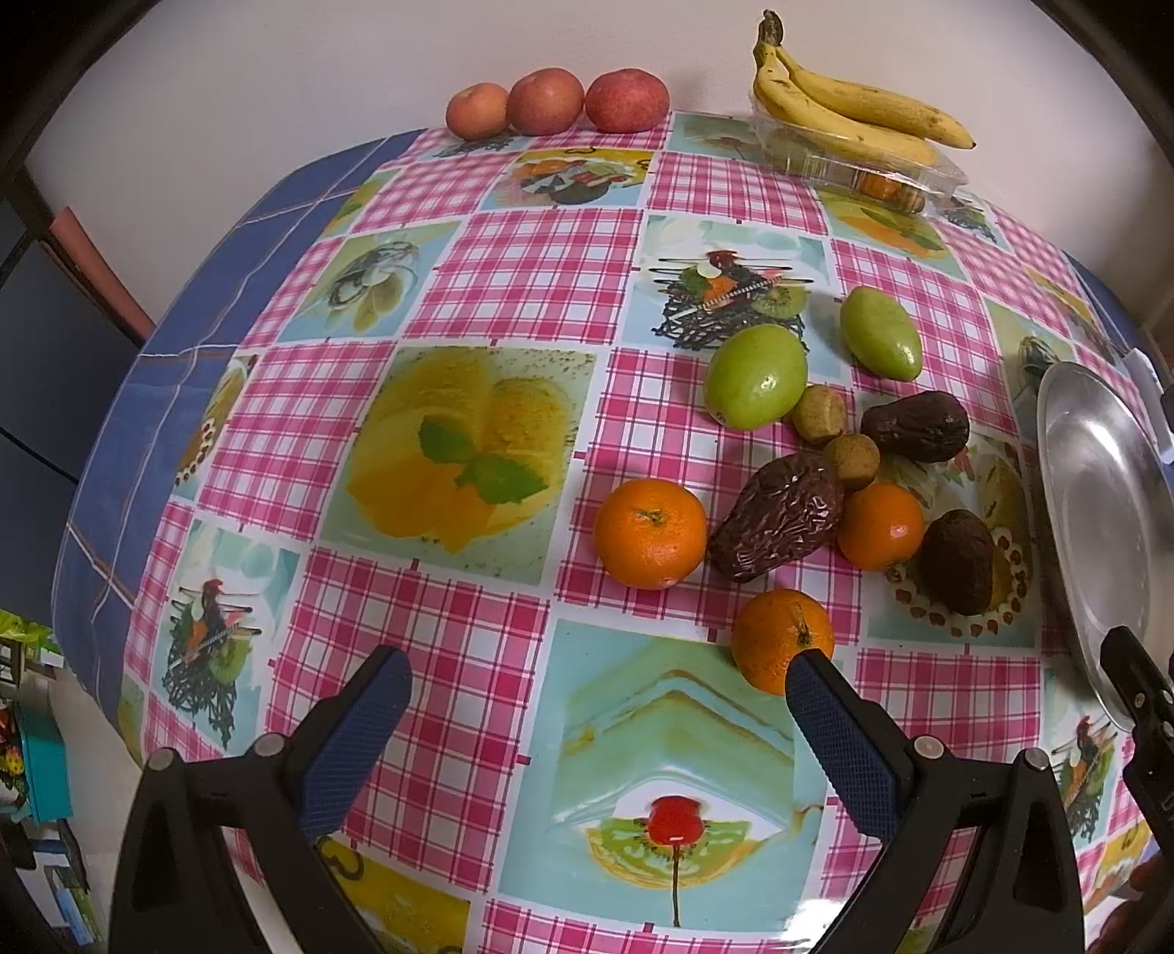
1. Planning a pinch grasp on the small orange at column 650, row 525: how wide is it?
3.8 centimeters.
2. In three-dimensional space, how far apart are the small orange at column 650, row 525 and the dark brown fruit at column 784, row 514?
4.8 centimeters.
3. Give me the depth of the small orange at column 650, row 525.
14.5 centimeters.
